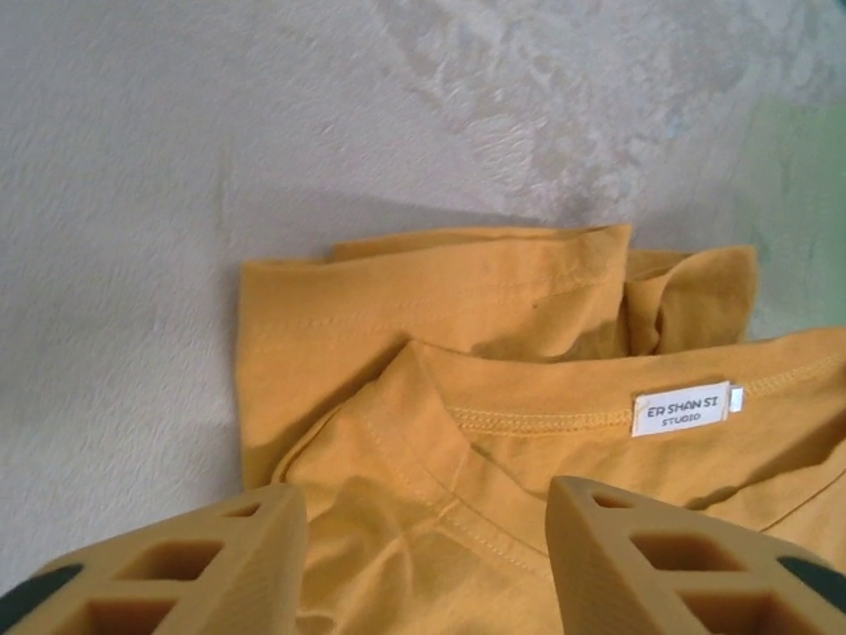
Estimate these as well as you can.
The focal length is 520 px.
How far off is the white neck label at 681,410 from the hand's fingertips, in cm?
Around 14.1 cm, I'd say.
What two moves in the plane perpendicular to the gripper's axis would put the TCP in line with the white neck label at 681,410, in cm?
You'd move 9.8 cm right and 4.6 cm down.
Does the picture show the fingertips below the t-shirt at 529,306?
Yes.
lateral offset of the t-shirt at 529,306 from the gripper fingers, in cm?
Looks like 3.7 cm right.
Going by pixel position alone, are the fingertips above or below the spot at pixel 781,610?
The fingertips appear above the spot at pixel 781,610 in the image.
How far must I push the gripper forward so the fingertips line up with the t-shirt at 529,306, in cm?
Estimated 9.1 cm.
